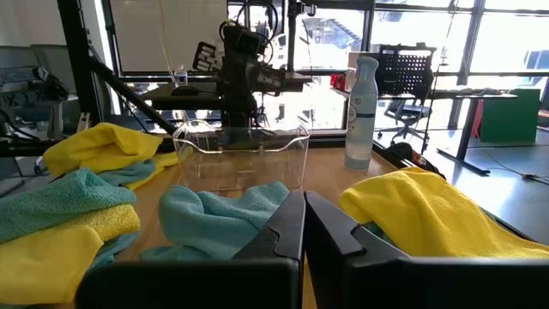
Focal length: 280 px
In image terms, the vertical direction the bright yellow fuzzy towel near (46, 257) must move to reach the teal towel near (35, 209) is up.
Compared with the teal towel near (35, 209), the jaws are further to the right in the image.
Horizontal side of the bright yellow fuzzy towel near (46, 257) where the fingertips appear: right
